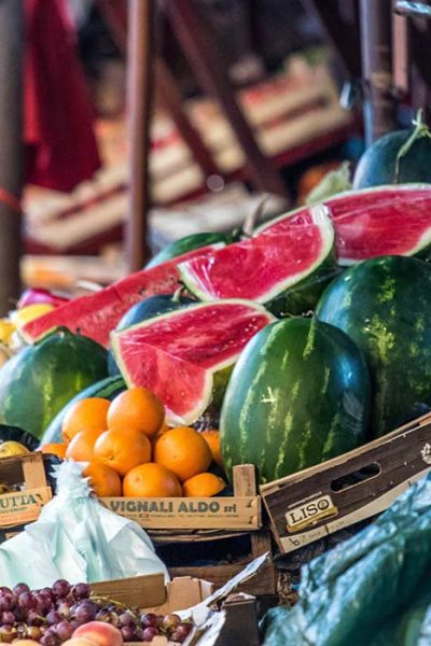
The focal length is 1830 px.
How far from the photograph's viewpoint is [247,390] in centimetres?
378

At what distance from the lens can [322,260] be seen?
4387 millimetres

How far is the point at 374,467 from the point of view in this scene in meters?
3.71

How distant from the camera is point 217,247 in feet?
17.0

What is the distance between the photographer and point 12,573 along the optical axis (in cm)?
344

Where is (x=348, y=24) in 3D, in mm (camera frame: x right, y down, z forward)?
(590, -1326, 8118)

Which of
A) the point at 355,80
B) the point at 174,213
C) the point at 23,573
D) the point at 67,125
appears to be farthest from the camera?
the point at 174,213

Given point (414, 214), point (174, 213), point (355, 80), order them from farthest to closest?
point (174, 213), point (355, 80), point (414, 214)

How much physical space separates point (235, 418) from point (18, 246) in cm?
445

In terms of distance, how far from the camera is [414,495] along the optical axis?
273 cm

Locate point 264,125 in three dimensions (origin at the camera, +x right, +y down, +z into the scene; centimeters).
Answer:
(34, -137, 1265)

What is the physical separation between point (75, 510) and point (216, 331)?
0.87 meters

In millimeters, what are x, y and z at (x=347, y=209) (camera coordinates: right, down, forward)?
(341, -293, 4724)

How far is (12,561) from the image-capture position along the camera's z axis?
11.3 feet

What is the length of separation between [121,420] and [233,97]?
6787mm

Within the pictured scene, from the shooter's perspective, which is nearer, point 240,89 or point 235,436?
point 235,436

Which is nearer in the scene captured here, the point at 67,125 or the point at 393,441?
the point at 393,441

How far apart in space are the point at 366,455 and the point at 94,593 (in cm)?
65

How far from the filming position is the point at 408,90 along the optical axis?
583 centimetres

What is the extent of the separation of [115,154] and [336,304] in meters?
8.91

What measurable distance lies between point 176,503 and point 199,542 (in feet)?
0.54

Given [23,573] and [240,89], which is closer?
[23,573]

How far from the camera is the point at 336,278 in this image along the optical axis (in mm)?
4225
